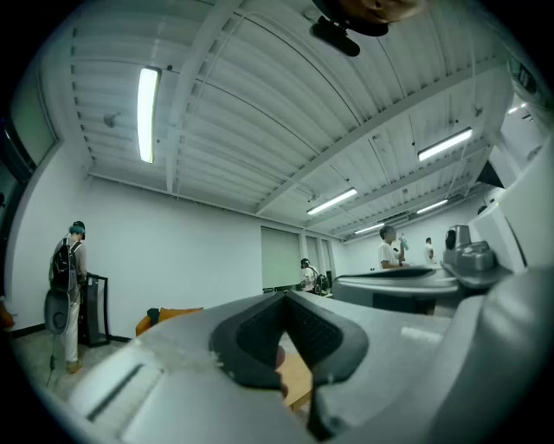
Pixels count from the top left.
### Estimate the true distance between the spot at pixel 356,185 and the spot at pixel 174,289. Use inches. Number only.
141.9

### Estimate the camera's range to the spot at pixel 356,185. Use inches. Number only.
89.7

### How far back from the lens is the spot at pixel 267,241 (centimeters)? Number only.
305.9

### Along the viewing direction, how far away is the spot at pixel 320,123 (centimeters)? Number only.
123.3

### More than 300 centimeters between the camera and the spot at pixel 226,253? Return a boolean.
False

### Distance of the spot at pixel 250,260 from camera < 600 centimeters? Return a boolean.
True

